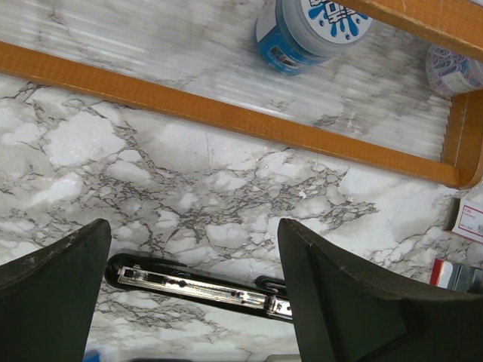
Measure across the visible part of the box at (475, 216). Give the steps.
True span: about 4.0 cm
Edges: (467, 237), (480, 205)
Span in the image = sqrt((480 - 467)^2 + (237 - 205)^2) = 35 px
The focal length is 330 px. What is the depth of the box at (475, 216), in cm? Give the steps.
Distance from the camera = focal length * true span / span in the image = 330 * 4.0 / 35 = 37.7 cm
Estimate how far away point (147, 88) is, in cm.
24.9
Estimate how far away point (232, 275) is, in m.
0.299
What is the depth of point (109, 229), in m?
0.148
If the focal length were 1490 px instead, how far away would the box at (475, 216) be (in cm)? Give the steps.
Distance from the camera = focal length * true span / span in the image = 1490 * 4.0 / 35 = 170.3 cm
